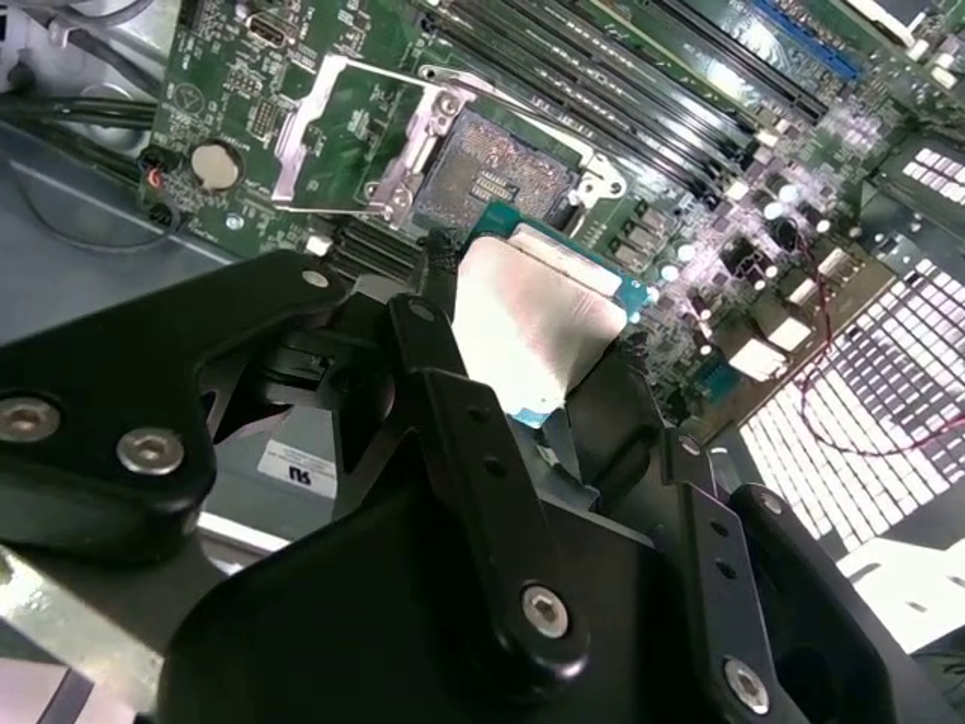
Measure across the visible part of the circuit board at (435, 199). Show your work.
Physical size ≈ 31.5 cm
Edges: (174, 199), (858, 199)
Size in the image = 858 − 174 = 684 px
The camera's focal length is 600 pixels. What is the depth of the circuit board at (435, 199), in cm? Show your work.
Distance from the camera = focal length × physical size ÷ size in the image = 600 × 31.5 ÷ 684 = 27.6 cm
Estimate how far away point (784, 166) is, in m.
0.262
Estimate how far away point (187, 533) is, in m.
0.064
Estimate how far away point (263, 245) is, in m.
0.289
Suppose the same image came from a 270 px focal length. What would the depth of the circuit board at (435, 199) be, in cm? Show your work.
Distance from the camera = focal length × physical size ÷ size in the image = 270 × 31.5 ÷ 684 = 12.4 cm
